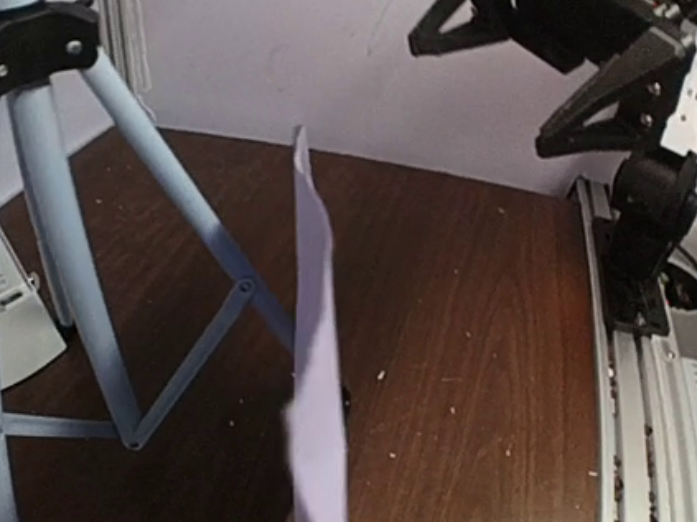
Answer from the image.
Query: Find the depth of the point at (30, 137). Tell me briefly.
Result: Estimated at 20.4 cm.
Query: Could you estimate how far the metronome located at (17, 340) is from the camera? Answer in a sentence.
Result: It's roughly 39.0 cm from the lens.
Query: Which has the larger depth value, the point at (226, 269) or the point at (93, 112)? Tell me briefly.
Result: The point at (93, 112), by depth.
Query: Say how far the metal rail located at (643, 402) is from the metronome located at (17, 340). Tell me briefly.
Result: Somewhere around 52.9 cm.
